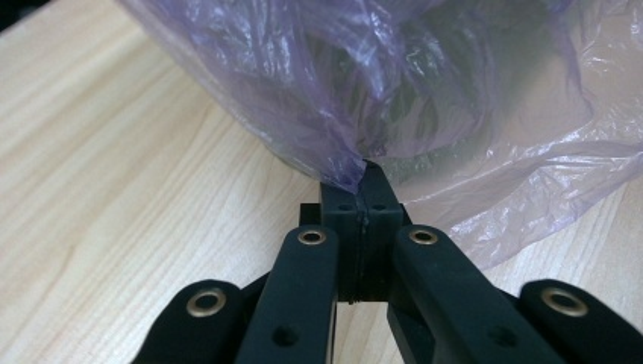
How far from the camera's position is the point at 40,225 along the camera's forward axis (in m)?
0.184

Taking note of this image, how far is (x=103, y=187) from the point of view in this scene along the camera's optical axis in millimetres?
193

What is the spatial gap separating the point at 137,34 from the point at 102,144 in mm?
117

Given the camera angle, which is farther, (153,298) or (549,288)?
(153,298)

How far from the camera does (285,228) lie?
0.546 feet

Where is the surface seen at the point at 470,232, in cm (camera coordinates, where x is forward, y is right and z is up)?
(14.6, 6.6, -2.2)

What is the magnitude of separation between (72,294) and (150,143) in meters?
0.093

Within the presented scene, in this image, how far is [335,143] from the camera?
10.8cm

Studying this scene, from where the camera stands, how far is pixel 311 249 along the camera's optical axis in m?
0.071

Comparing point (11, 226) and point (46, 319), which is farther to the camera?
point (11, 226)

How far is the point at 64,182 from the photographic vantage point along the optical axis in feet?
0.649

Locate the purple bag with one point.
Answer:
(423, 97)

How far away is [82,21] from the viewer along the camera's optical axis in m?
0.294

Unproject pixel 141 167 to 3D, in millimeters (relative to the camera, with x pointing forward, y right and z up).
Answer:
(197, -108, 9)

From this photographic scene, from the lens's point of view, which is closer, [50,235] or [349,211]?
[349,211]

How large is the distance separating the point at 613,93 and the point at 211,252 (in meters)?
0.222

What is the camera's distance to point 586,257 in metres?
0.145

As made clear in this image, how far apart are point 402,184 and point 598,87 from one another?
11.8cm
